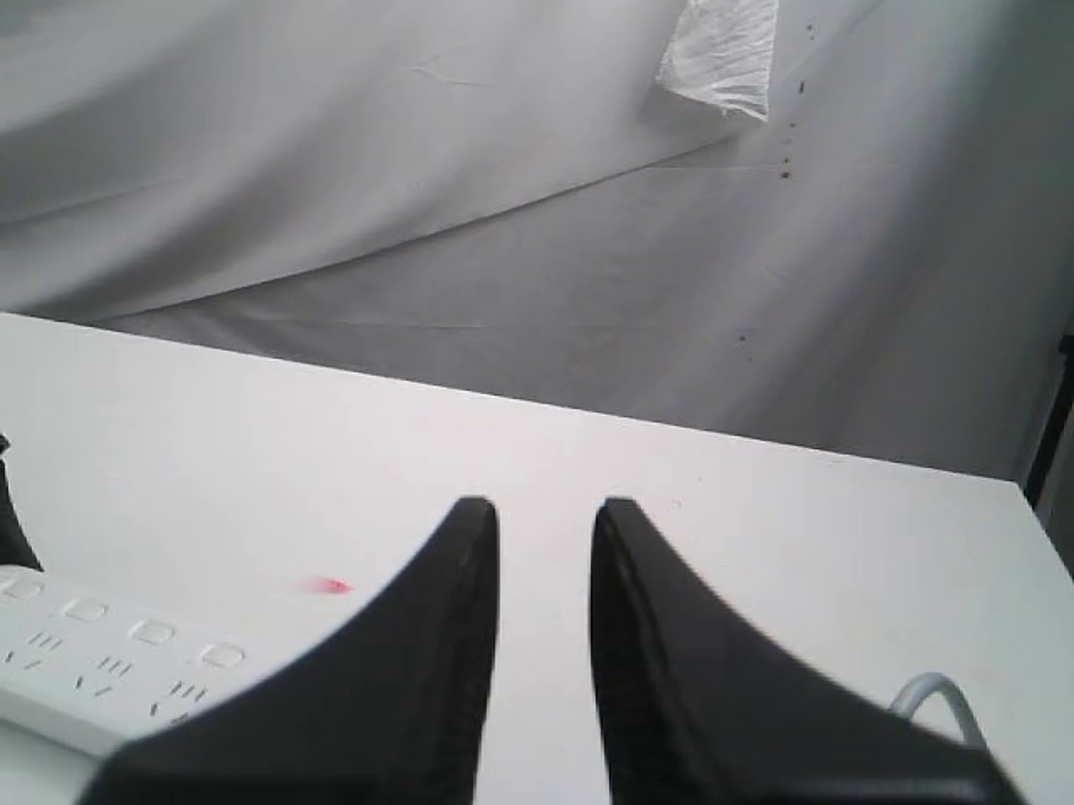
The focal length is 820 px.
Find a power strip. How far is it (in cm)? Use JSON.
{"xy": [101, 654], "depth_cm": 40.2}
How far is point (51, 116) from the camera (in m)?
1.27
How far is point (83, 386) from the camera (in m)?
0.71
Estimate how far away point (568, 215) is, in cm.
124.1
